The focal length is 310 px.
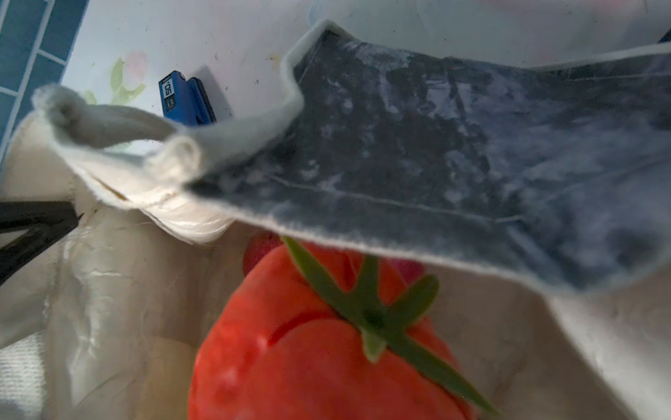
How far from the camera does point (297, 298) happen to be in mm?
73

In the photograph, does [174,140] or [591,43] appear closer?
[174,140]

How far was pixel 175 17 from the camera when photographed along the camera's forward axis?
35.9 centimetres

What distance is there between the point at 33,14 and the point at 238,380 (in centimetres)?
59.0

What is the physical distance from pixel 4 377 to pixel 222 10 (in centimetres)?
33.0

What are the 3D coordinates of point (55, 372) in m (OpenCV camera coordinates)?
(-0.131, 0.071, 0.137)

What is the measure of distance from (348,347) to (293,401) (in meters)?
0.015

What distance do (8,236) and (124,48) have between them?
0.343 metres

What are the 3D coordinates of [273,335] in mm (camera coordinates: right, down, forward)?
(-14, 26, 68)

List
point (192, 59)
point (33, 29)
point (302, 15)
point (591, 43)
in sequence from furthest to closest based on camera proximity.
1. point (33, 29)
2. point (192, 59)
3. point (302, 15)
4. point (591, 43)

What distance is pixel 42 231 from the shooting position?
14.0 centimetres

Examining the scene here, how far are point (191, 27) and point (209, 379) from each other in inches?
14.85

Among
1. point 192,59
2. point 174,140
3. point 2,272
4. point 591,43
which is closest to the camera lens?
point 174,140

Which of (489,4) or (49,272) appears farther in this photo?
(489,4)

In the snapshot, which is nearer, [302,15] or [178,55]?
[302,15]

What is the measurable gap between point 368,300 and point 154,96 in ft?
1.275

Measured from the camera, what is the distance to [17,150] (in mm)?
115

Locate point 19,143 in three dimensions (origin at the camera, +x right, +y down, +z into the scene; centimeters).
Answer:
(-11.8, -2.3, 11.5)

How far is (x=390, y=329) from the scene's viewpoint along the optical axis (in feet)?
0.233

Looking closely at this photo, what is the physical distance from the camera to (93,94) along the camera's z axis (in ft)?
1.323

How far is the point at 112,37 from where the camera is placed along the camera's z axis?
398 mm

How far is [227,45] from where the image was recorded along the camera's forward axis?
322mm

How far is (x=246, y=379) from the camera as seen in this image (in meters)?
0.063
